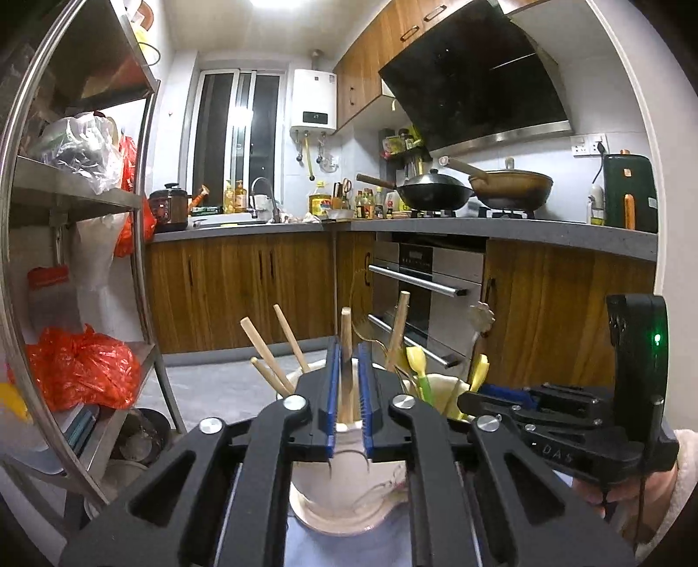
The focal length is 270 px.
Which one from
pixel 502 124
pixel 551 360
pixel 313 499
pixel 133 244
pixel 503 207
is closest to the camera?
pixel 313 499

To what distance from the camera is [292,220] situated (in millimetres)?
1702

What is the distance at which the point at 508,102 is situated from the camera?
0.752 m

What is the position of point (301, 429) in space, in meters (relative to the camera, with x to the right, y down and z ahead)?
(-0.013, 0.043, 0.071)

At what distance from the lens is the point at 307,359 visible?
1.531 meters

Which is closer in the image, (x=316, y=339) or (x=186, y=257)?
(x=186, y=257)

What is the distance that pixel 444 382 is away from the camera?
22.9cm

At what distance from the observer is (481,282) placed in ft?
1.960

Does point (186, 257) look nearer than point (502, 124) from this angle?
No

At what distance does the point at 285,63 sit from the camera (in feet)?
5.373

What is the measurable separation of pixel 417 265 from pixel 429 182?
0.423m

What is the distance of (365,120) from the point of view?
1571 millimetres

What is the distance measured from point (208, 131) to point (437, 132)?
1.682 metres

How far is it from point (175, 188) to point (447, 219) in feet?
4.842

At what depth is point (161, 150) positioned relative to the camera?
134.6 centimetres

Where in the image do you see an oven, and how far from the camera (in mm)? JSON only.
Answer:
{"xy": [428, 284], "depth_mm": 728}

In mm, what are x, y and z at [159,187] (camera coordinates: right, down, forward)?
(-1255, -668, 1405)

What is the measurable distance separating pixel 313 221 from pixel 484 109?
1.074m
